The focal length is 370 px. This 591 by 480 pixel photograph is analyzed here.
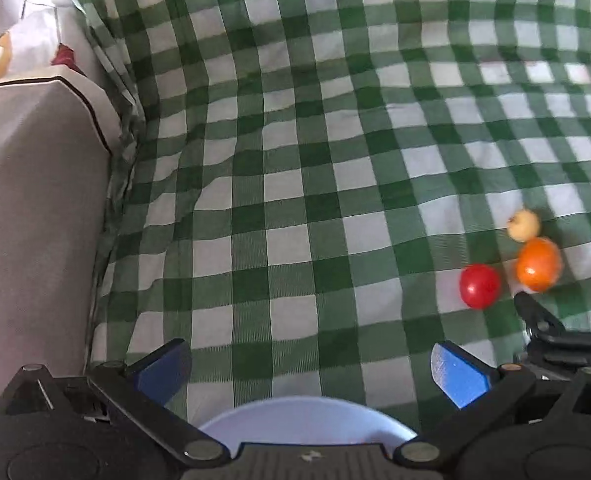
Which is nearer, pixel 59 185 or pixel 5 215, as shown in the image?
pixel 5 215

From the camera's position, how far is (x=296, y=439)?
0.194 metres

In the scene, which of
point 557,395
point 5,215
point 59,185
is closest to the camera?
point 557,395

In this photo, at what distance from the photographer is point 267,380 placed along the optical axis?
0.224 metres

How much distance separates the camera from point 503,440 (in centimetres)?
5.5

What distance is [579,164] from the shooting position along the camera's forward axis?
0.259m

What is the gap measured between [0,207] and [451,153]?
1.136ft

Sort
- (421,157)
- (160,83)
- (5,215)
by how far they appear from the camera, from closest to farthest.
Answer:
(5,215)
(421,157)
(160,83)

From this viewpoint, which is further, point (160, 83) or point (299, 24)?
point (160, 83)

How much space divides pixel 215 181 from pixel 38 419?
0.886 ft

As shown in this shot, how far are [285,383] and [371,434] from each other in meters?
0.065

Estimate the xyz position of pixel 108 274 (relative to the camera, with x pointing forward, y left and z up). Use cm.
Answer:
(28.3, 15.9, -2.8)

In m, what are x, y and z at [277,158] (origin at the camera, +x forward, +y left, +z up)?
(0.314, 0.016, 0.070)

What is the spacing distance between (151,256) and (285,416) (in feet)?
0.554

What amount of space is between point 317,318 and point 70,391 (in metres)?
0.179

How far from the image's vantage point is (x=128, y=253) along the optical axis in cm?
29.0

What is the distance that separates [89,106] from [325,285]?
244mm

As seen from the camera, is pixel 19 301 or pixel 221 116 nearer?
pixel 19 301

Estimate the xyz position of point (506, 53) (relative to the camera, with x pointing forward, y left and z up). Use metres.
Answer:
(0.326, -0.233, 0.213)

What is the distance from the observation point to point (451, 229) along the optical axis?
25.3cm

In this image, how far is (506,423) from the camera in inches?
2.60

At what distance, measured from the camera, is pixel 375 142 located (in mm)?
304

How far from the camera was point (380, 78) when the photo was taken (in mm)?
337
